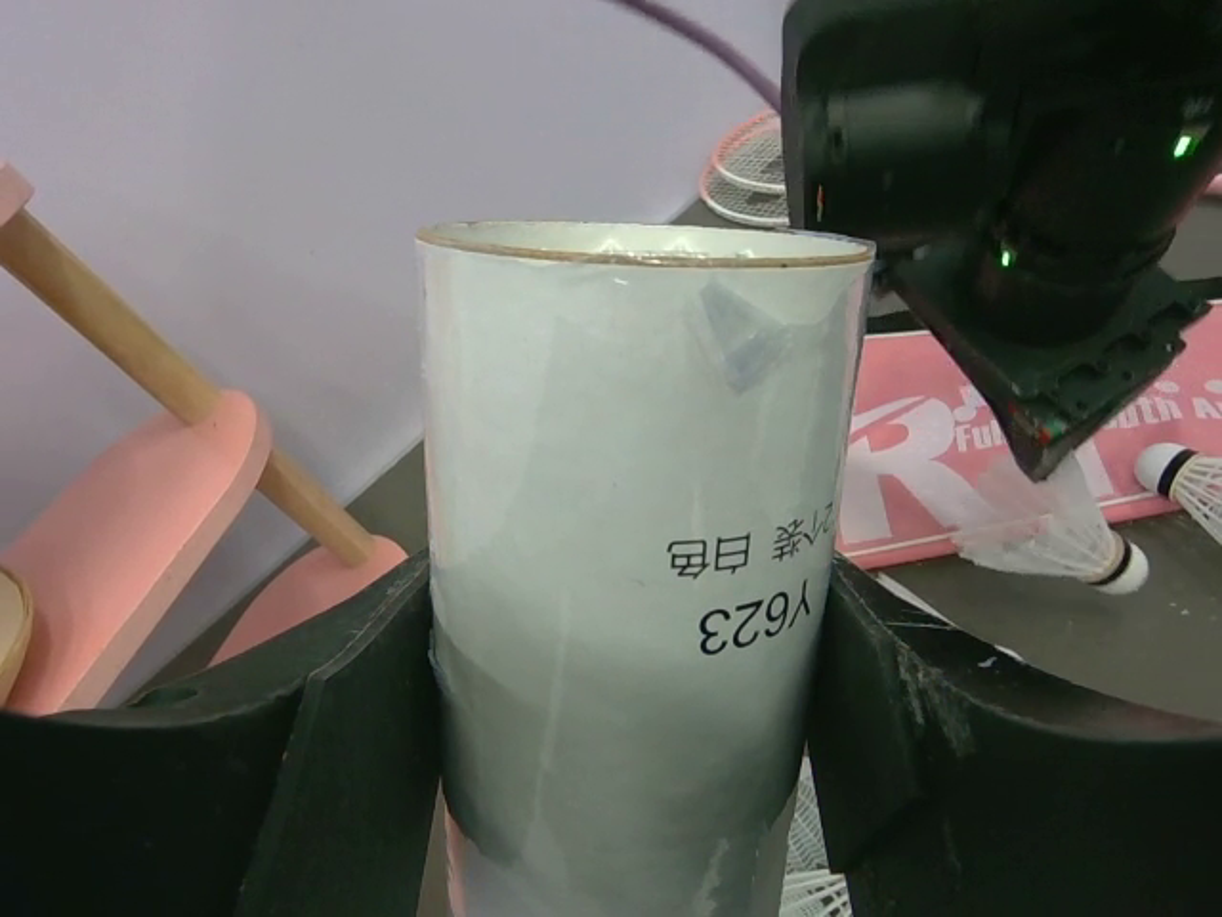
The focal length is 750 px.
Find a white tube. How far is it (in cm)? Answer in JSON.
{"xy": [638, 383], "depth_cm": 7.6}
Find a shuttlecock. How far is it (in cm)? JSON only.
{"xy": [1045, 530], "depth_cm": 35.0}
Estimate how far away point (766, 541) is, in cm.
8.8
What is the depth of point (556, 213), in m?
0.755
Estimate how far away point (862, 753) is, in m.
0.099
